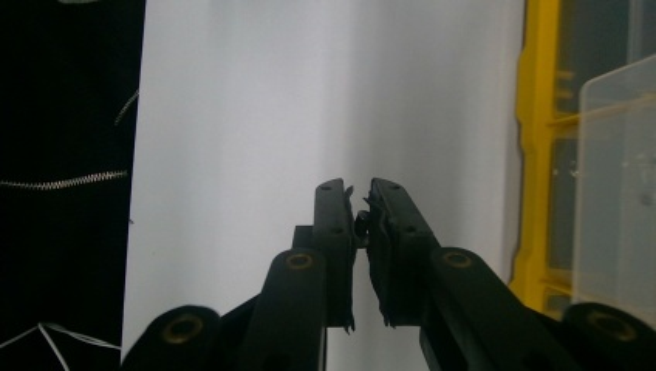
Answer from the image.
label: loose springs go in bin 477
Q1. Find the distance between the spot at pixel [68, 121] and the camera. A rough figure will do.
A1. approximately 0.26 m

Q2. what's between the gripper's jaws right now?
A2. there's a small dark piece between the jaws, but it's hard to tell what it is.

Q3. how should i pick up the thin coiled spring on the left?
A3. grip it lightly and lift slowly so it doesn't get stretched or bent.

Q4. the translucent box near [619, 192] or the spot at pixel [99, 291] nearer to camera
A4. the translucent box near [619, 192]

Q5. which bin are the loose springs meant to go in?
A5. bin 477

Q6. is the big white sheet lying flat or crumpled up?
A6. it's lying flat.

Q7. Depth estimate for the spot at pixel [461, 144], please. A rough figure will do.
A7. approximately 0.27 m

